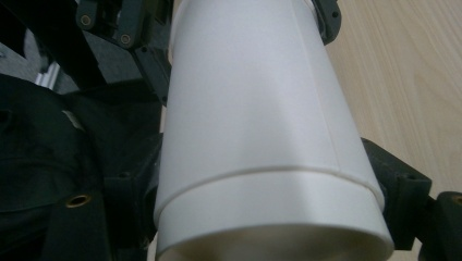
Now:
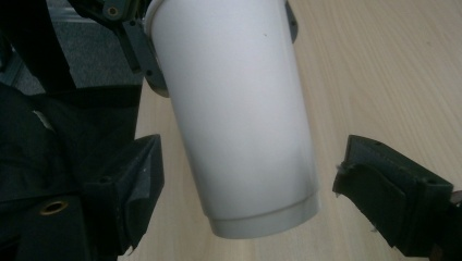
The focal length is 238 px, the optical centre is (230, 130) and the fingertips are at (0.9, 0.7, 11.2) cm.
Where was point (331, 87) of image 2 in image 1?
[389, 66]
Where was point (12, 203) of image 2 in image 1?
[44, 209]
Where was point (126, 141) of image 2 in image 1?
[144, 138]
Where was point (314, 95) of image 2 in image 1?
[366, 77]
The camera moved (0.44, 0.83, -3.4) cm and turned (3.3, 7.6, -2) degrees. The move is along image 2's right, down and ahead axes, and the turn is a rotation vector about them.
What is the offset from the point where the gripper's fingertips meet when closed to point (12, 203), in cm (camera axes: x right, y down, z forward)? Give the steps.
Same point in image 1: (44, 209)
Lens distortion: small
With the camera's turn undone = (44, 209) rotated by (-3.3, -7.6, 2) degrees = (-22, 228)
Shift in x = -22 - 12 = -34 px
Pixels from centre = -22 - 230 = -252 px
Depth = (focal length * move right - pixels from centre * move ahead) / shift = (238 * 0.44 - (-252) * (-3.4)) / (-34) = (104.72 - 856.8) / (-34) = -752.08 / (-34) = 22.1 cm
Right of the camera ~ -20.4 cm
Down from the camera ~ 6.9 cm
From the fingertips = (right, down, depth) - fingertips = (-20.4, 6.9, 22.1) - (0.9, 0.7, 11.2) = (-21.3, 6.2, 10.9) cm
Would the fingertips close on that exact spot? no
